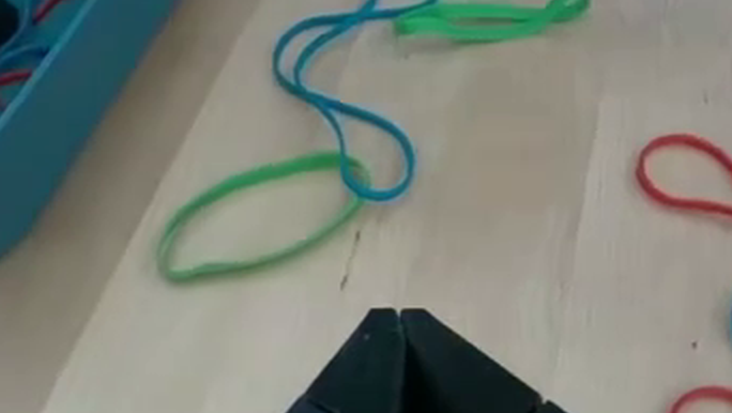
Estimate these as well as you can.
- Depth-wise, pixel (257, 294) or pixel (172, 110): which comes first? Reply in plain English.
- Looks like pixel (257, 294).
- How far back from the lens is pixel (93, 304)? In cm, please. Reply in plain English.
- I'd say 21.8 centimeters.
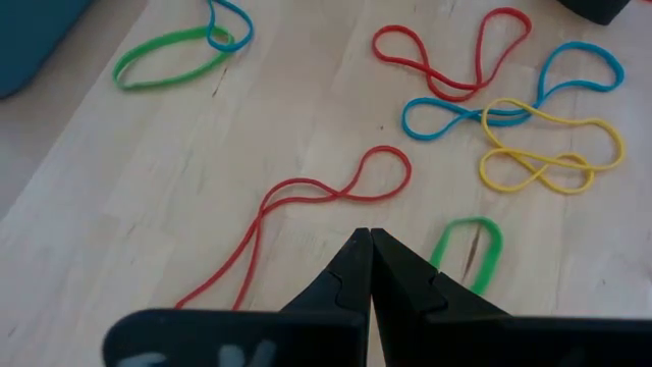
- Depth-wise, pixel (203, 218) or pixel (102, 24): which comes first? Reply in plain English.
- Looks like pixel (203, 218).
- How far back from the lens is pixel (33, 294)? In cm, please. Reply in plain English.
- I'd say 15.9 centimeters.
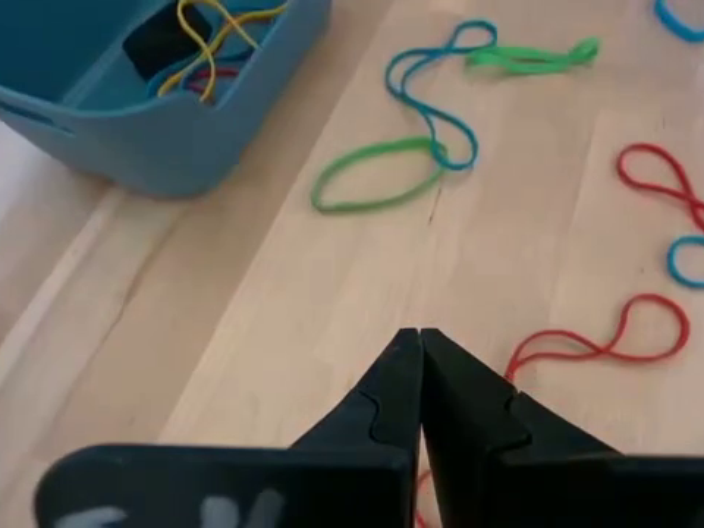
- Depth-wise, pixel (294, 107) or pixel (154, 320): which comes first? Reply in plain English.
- Looks like pixel (154, 320).
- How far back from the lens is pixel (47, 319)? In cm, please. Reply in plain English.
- I'd say 23.0 centimeters.
